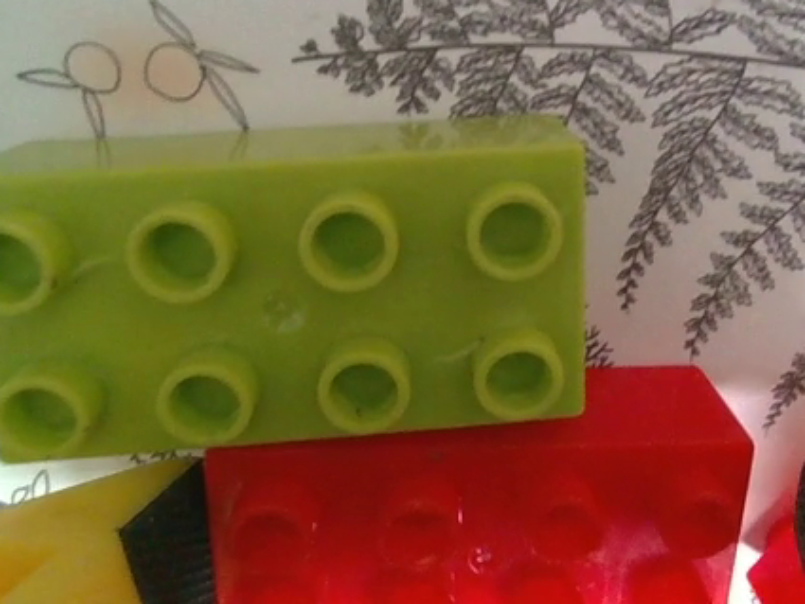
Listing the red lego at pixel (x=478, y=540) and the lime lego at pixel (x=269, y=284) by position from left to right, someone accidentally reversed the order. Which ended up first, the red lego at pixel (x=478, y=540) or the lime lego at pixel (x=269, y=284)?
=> the red lego
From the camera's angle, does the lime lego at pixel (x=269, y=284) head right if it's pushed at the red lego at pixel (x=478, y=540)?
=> yes
